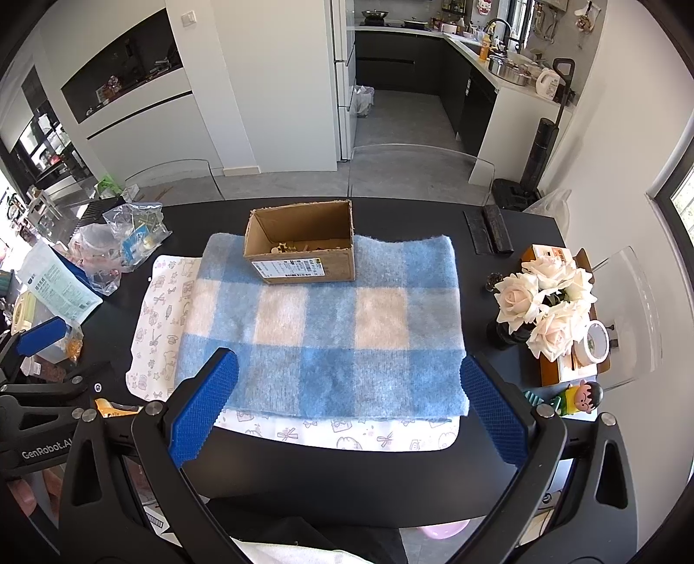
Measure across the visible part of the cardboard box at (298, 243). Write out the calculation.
Actual span ≈ 15.7 cm
Opposite edges: (296, 203), (300, 282)
Span in pixels = sqrt((300 - 296)^2 + (282 - 203)^2) = 79 px
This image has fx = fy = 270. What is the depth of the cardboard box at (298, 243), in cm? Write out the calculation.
Depth = focal length * actual span / span in pixels = 270 * 15.7 / 79 = 53.7 cm
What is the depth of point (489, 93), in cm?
118.4
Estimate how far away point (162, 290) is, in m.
0.589
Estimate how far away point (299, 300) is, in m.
0.536
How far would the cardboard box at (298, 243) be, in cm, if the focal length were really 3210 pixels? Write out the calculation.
Depth = focal length * actual span / span in pixels = 3210 * 15.7 / 79 = 637.9 cm
